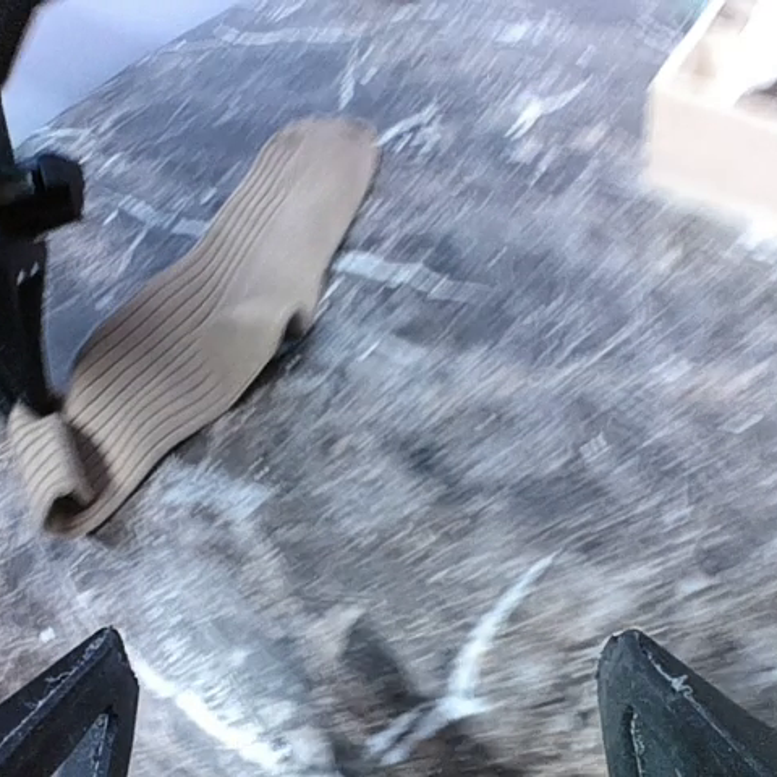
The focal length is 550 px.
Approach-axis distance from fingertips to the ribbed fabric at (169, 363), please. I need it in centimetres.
Depth-wise, along the approach, the ribbed fabric at (169, 363) lies in front of the fingers by 13.9 cm.
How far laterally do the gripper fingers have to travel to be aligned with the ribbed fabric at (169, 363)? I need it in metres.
The left-right offset of the ribbed fabric at (169, 363) with respect to the end effector is 0.083 m left.
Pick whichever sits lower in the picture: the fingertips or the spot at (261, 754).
In the picture, the spot at (261, 754) appears lower than the fingertips.
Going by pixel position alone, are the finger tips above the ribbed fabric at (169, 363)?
No.
